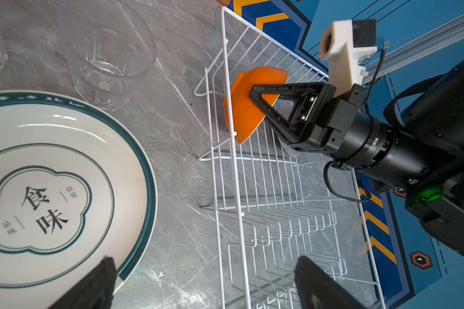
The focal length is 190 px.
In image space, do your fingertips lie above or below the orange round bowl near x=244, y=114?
below
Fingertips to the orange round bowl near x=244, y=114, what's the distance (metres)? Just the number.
0.200
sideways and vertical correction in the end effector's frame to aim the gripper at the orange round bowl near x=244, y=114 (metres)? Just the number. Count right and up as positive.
(0.054, 0.029)
